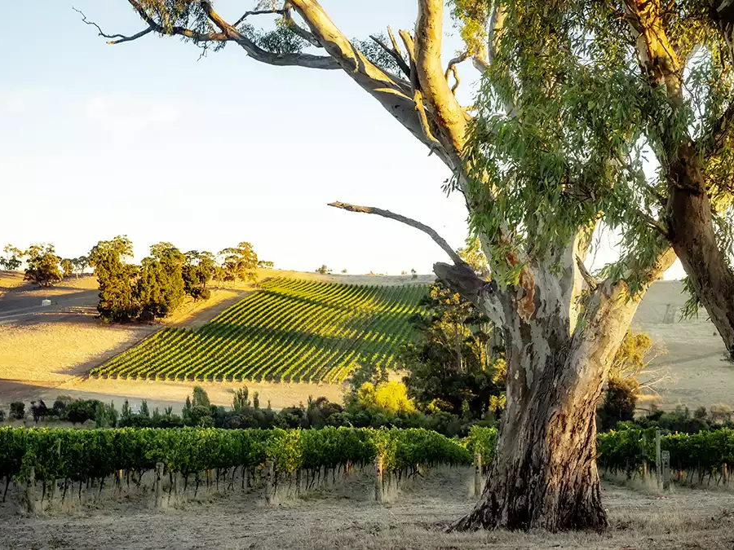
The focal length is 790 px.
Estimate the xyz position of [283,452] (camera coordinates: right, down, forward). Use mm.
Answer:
(-1933, 4122, 18470)

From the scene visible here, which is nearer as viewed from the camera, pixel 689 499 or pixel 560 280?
pixel 560 280

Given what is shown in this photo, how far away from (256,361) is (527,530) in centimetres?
5010

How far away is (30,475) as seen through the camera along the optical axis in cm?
1547

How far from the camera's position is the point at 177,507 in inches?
647

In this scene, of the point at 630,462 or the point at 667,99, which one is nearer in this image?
the point at 667,99

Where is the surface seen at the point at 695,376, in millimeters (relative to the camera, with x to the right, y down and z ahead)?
(24842, 7654, 59195)

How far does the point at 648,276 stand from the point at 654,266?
0.17 metres

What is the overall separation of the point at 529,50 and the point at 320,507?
1165 centimetres

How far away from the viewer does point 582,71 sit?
326 inches

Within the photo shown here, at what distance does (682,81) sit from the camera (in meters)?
8.68

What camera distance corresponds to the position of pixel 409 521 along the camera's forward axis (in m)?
12.6

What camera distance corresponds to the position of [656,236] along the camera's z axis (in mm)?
8458

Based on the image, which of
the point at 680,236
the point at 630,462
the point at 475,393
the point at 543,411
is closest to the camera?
the point at 680,236

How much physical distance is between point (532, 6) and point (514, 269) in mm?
3068

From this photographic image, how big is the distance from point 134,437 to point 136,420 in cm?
1231

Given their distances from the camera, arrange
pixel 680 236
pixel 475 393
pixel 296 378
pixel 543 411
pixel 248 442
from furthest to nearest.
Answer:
pixel 296 378 → pixel 475 393 → pixel 248 442 → pixel 543 411 → pixel 680 236

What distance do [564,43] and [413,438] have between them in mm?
15599

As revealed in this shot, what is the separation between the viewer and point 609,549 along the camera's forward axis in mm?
8669

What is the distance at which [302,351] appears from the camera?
62496 mm

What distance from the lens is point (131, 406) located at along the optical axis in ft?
148

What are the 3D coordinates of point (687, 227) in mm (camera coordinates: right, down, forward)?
(3228, -477, 7891)
